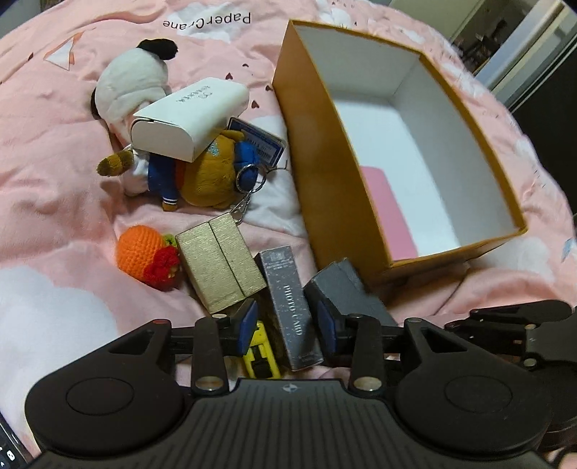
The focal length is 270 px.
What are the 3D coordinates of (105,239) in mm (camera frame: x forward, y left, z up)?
(172, 143, 2)

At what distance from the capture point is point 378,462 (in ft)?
0.114

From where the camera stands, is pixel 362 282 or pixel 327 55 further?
pixel 327 55

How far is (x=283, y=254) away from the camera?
192mm

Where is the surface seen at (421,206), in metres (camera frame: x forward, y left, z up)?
(0.330, -0.177, 0.047)

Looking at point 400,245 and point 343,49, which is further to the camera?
point 343,49

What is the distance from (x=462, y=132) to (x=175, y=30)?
510 millimetres

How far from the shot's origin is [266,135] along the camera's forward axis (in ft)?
0.791

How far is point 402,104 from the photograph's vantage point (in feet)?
1.248

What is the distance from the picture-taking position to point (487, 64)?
2128mm

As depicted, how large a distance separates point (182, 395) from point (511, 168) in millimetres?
478

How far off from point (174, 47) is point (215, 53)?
20.3cm

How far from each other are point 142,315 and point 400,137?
0.405m

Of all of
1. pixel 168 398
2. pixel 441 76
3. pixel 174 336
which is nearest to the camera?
pixel 168 398

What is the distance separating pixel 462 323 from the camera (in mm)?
154

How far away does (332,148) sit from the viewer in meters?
0.202

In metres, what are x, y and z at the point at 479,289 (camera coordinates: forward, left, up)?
(0.225, -0.196, -0.050)

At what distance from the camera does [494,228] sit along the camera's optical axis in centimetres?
26.2

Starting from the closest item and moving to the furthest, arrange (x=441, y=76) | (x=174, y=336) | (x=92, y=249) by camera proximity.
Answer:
(x=174, y=336), (x=92, y=249), (x=441, y=76)

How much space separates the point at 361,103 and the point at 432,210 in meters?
0.201

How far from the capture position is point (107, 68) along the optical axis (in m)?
0.178

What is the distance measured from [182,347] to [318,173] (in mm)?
186

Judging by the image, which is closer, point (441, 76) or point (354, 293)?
point (354, 293)
